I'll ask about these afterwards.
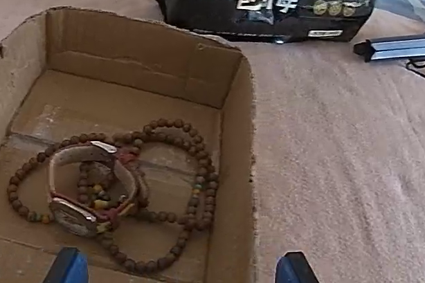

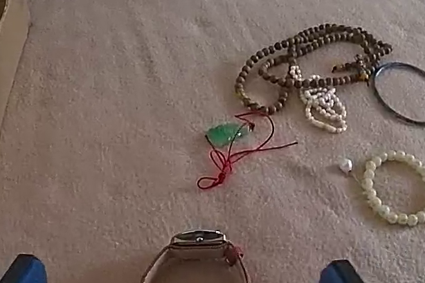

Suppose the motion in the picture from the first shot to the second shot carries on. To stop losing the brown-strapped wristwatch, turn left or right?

right

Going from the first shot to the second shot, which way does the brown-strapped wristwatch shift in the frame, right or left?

right

